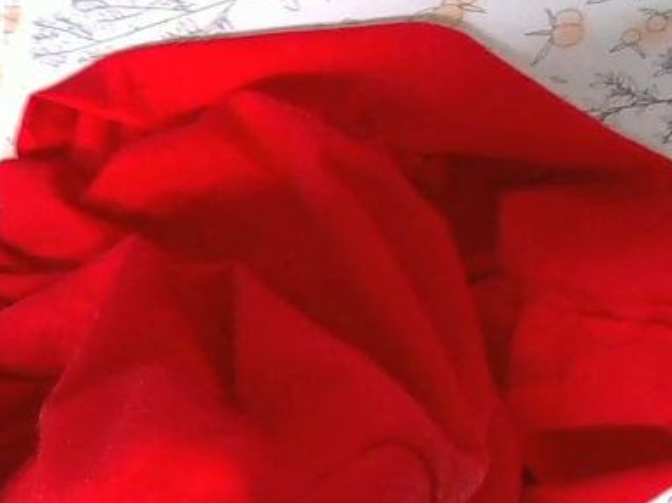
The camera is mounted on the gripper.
camera distance: the spot at pixel (x=65, y=56) less than the spot at pixel (x=627, y=86)? Answer yes or no.
no
Camera distance of the spot at pixel (x=669, y=44)? (Unit: centimetres) Digits only.
26
Which one's nearer, the spot at pixel (x=137, y=233) or the spot at pixel (x=613, y=291)?
spot at pixel (x=613, y=291)
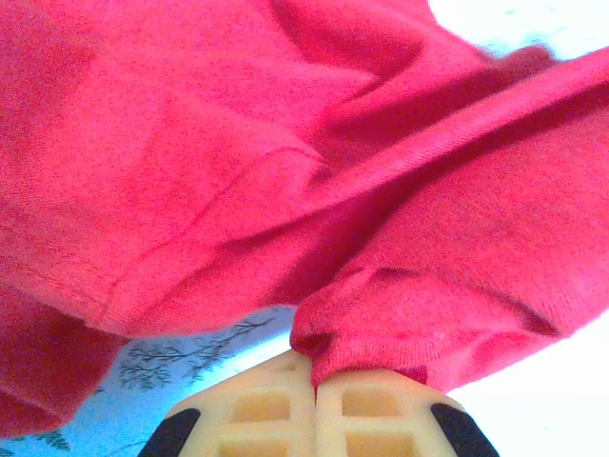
camera distance: the spot at pixel (x=556, y=398) less than the spot at pixel (x=481, y=139)? Answer yes or no.
no
Camera distance of the spot at pixel (x=226, y=15)? (Unit: centimetres) Digits only.
15
Which one's nearer, the spot at pixel (x=343, y=95) or the spot at pixel (x=309, y=333)?
spot at pixel (x=309, y=333)
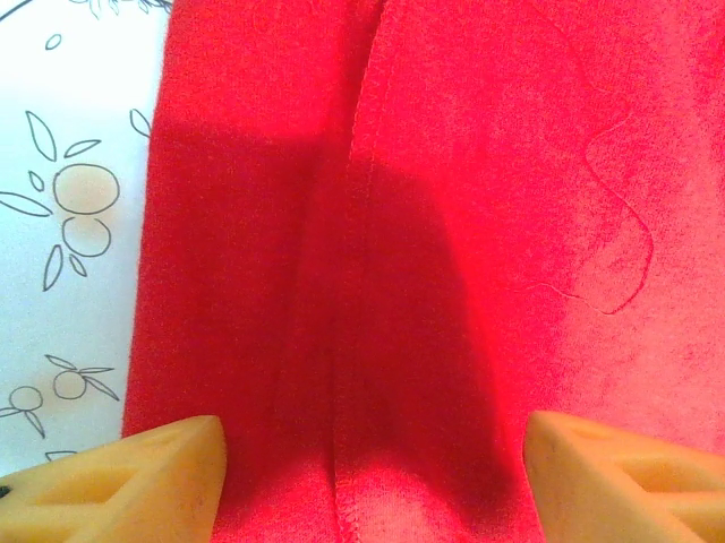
camera distance: the spot at pixel (x=692, y=332) less than the spot at pixel (x=238, y=71)? Answer yes or no.
no
Camera distance of the spot at pixel (x=475, y=213)? (Unit: centimetres) Digits only.
10
Which one's nearer, the spot at pixel (x=355, y=146) or the spot at pixel (x=603, y=475)?
spot at pixel (x=603, y=475)
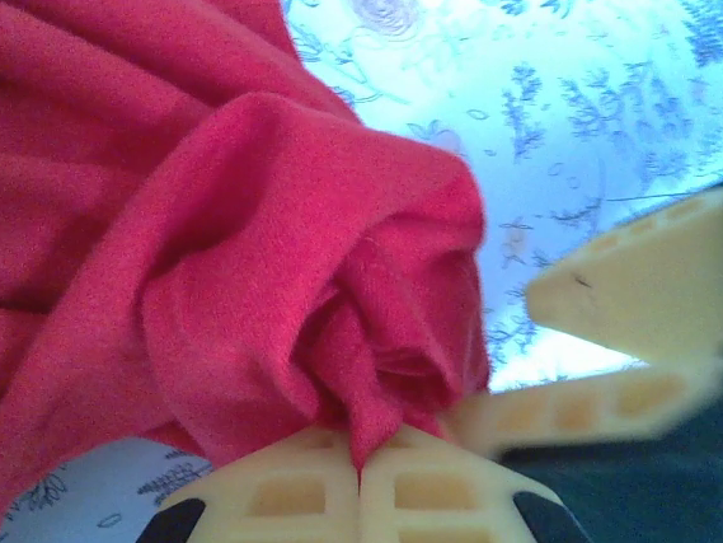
camera distance: the spot at pixel (x=583, y=165) less than the spot at pixel (x=104, y=120)? Answer yes or no.
no
Camera distance of the spot at pixel (x=244, y=332)? (Unit: centimetres) Digits only.
8
Which one's nearer, the spot at pixel (x=386, y=37) or the spot at pixel (x=101, y=391)?
spot at pixel (x=101, y=391)
